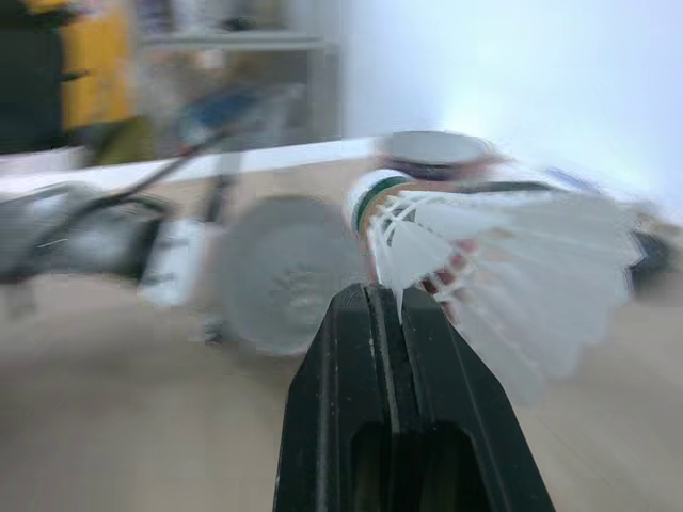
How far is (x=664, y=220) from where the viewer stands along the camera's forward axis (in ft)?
1.729

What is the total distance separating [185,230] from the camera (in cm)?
24.6

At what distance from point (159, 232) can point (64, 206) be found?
0.058m

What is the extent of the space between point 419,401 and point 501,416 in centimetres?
1.2

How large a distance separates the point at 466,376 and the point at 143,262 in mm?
223

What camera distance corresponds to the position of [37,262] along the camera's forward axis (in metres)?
0.236

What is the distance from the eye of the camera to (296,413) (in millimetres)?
60

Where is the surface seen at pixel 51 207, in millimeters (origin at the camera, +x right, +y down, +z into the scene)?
(-171, -28, 240)

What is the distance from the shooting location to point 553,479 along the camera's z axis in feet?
0.752

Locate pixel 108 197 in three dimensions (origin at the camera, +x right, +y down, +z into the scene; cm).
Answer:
(-14.4, -3.6, 25.2)

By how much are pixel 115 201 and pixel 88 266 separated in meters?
0.042

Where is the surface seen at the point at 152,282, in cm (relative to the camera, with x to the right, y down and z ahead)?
(-11.0, 1.5, 23.7)

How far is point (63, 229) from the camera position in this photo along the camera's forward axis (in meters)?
0.237

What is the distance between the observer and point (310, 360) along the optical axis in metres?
0.068

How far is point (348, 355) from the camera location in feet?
0.213

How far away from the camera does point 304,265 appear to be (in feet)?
0.719

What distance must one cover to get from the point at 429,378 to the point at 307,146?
731 mm

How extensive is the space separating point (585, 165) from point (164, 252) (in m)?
0.613
